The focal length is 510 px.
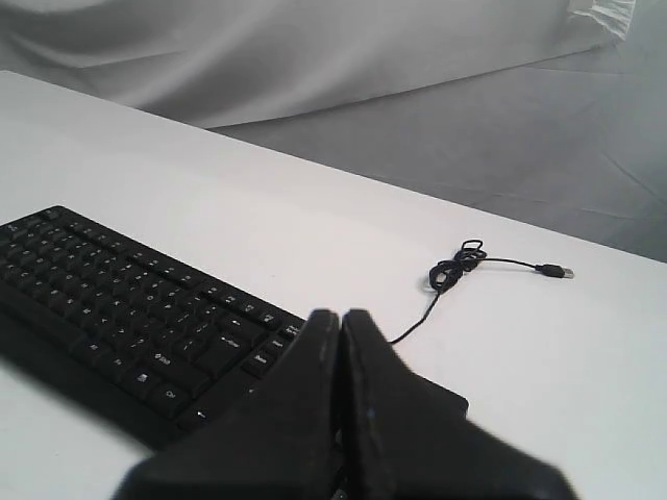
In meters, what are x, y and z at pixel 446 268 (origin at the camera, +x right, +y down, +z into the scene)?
(0.108, 0.038, 0.490)

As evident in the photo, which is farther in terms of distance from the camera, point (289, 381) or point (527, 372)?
point (527, 372)

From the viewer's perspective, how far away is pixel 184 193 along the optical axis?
24.24 inches

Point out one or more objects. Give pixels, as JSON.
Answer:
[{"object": "cable", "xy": [459, 270]}]

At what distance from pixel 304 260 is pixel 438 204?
0.740ft

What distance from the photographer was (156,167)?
2.196ft

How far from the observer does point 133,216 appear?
21.79 inches

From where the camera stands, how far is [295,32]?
0.889 m

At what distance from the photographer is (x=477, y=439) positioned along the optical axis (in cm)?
6.4

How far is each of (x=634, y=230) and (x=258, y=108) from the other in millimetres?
702

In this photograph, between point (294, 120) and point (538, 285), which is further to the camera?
point (294, 120)

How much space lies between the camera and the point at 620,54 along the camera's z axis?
76.4cm

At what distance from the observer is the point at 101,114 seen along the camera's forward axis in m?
0.825

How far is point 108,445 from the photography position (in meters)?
0.307

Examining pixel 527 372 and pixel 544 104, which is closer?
pixel 527 372

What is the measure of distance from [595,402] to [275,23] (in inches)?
29.98

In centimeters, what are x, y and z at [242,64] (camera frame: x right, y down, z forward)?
(-16.7, -30.4, 95.0)

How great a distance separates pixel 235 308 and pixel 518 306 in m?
0.256
